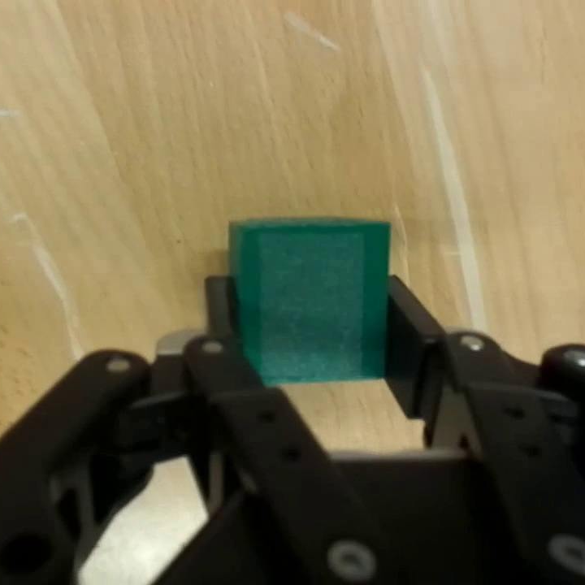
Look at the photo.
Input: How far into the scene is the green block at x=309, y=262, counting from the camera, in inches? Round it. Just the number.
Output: 6
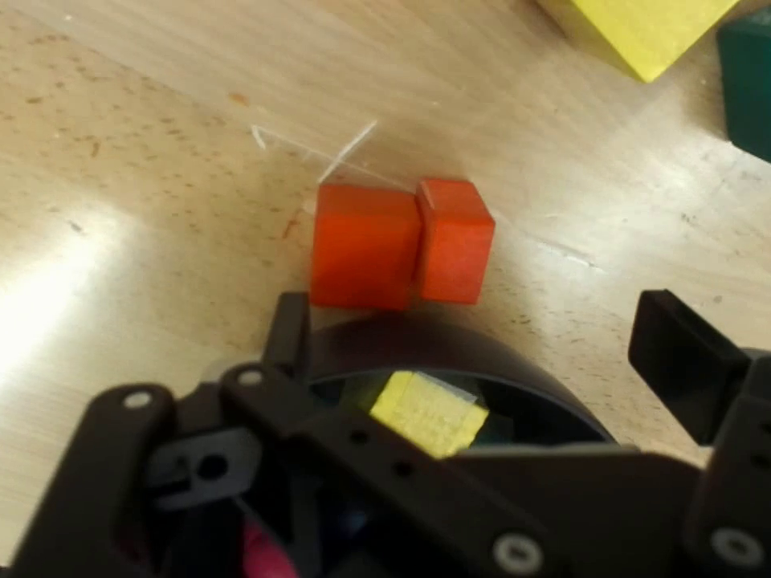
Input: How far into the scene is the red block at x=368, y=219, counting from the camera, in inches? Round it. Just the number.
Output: 7
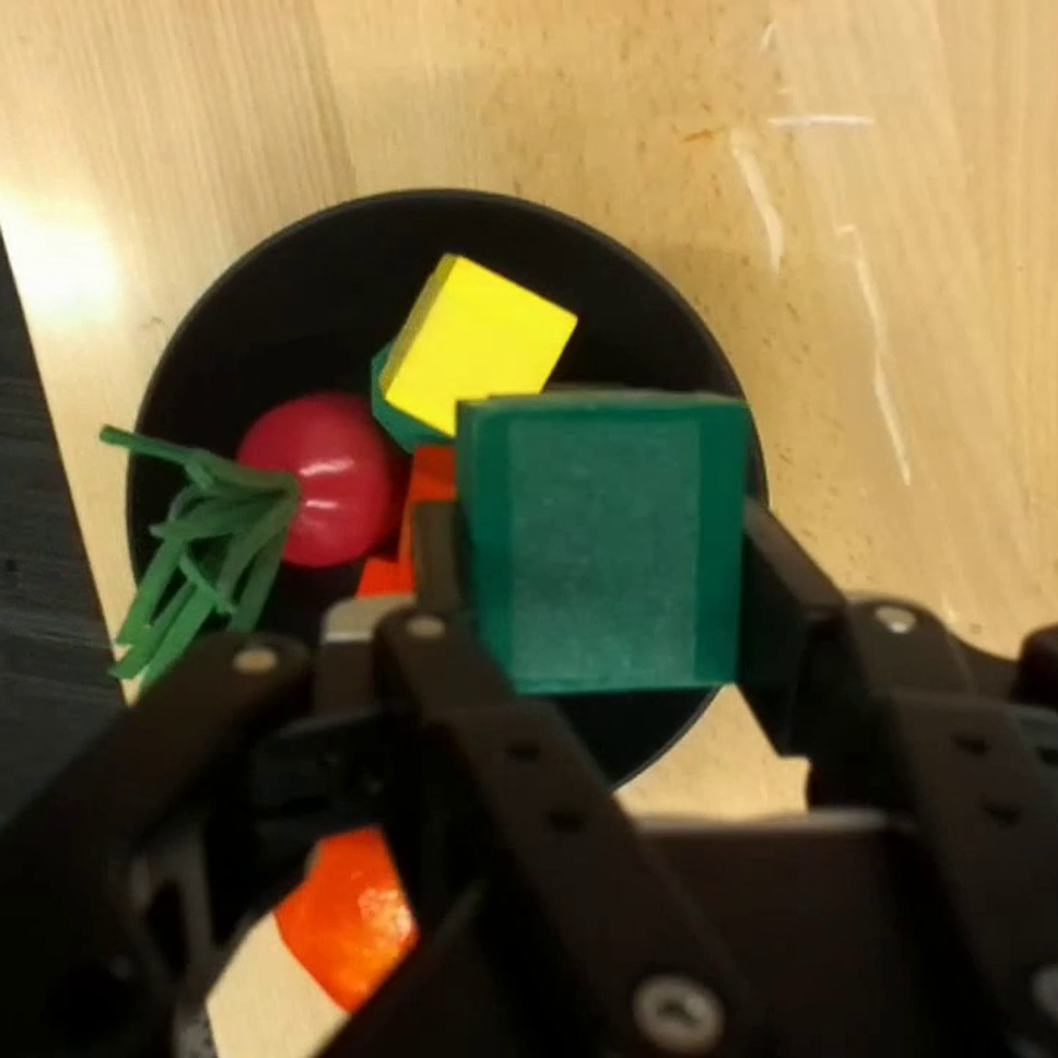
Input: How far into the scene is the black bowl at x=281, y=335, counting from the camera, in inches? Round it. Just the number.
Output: 13
